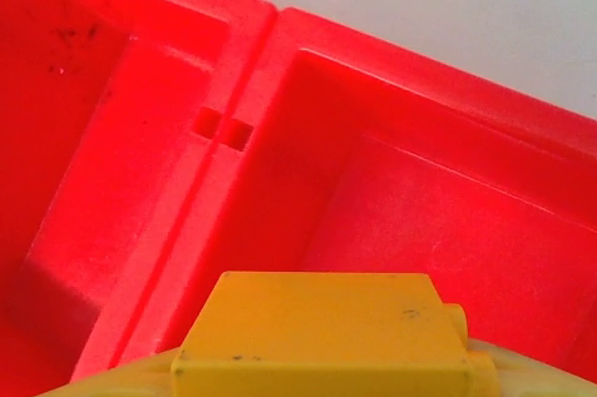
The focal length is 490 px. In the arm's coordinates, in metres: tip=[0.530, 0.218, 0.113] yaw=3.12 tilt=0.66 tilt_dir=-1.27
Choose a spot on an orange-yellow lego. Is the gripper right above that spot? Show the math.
Orange-yellow lego: at (324, 380)
Where the gripper would land: (334, 366)
Error right in the picture ~ 0.008 m (as if seen from straight overhead; perspective puts the point's pixel left of the landing spot)
Error up in the picture ~ 0.005 m (as if seen from straight overhead; perspective puts the point's pixel below the landing spot)
Picture right, in the arm's axes = (cos(yaw), sin(yaw)) = (cos(3.12), sin(3.12)) = (-1.000, 0.022)
Picture up, in the arm's axes = (-sin(yaw), cos(yaw)) = (-0.022, -1.000)
Move = error right * picture right + error up * picture up = 0.008 * (-1.000, 0.022) + 0.005 * (-0.022, -1.000) = (-0.008, -0.005) m
New position = tip + move = (0.530, 0.218) + (-0.008, -0.005) = (0.522, 0.213) m
Length of the move = sqrt((-0.008)**2 + (-0.005)**2) = 0.009 m
Lined up (within 0.02 m)? 0.009 < 0.02, so yes
